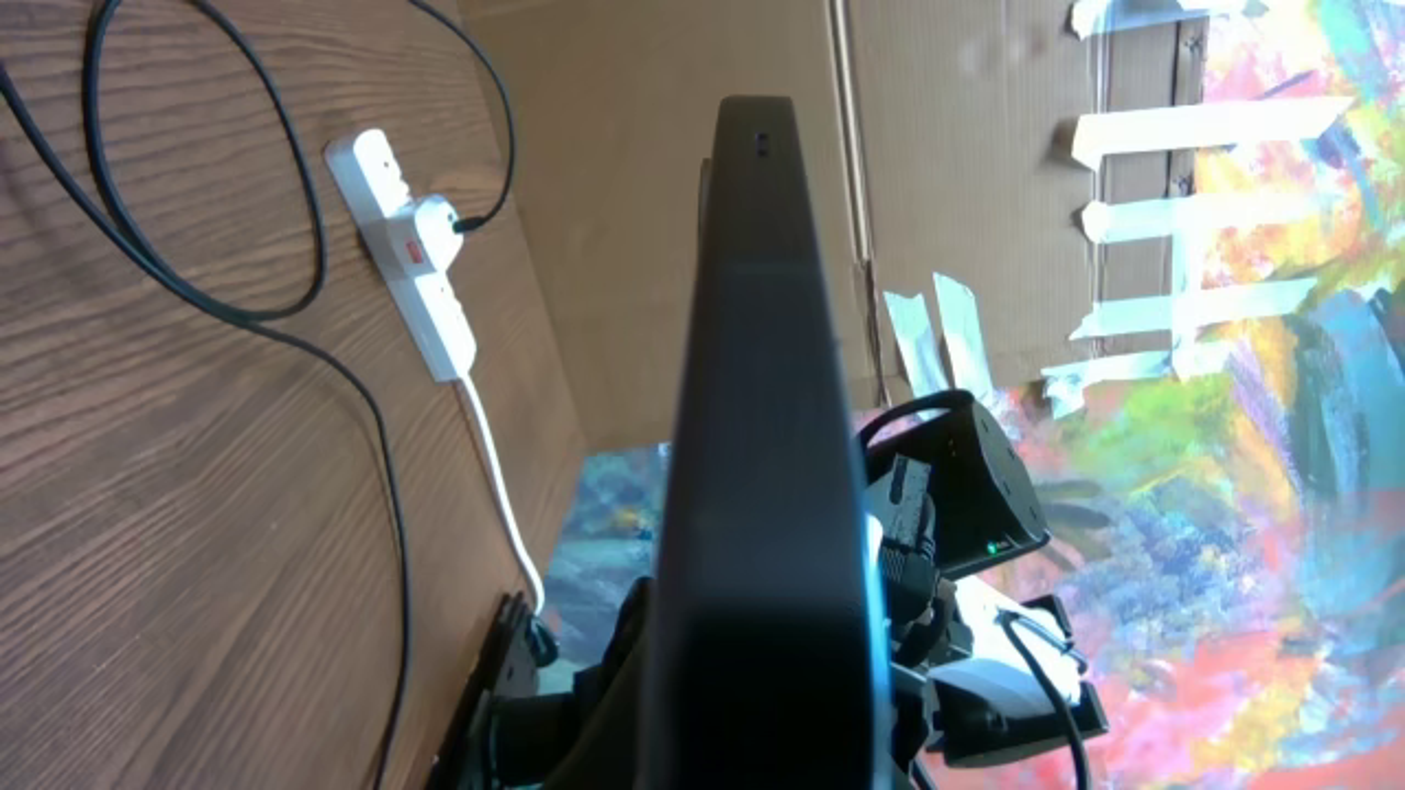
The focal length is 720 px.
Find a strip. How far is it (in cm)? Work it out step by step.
Pixel: (1280, 119)
Endpoints: (1075, 143), (1335, 117)
Size in the image = sqrt((1335 - 1075)^2 + (143 - 117)^2) = 261 px
Actual size ≈ 33.4 cm
Distance from the camera = focal length * actual size / size in the image = 720 * 33.4 / 261 = 92.1 cm
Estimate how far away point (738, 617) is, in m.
0.051
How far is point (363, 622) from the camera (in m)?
0.452
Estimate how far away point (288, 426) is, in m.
0.414
